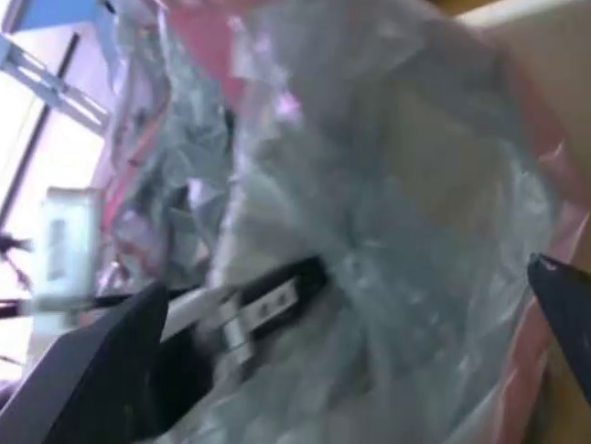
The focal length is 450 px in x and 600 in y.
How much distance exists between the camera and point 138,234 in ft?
3.202

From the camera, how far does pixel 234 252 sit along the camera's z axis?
231 mm

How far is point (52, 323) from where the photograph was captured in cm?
20.2

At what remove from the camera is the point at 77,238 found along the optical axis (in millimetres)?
203

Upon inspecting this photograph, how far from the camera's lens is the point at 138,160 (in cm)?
97.3

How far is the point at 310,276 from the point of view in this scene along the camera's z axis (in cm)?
23.4

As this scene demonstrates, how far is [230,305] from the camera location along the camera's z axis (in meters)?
0.232

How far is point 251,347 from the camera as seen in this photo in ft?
0.760

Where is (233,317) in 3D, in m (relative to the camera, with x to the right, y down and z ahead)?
(-0.032, 0.037, 0.231)

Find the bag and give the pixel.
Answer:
(387, 234)
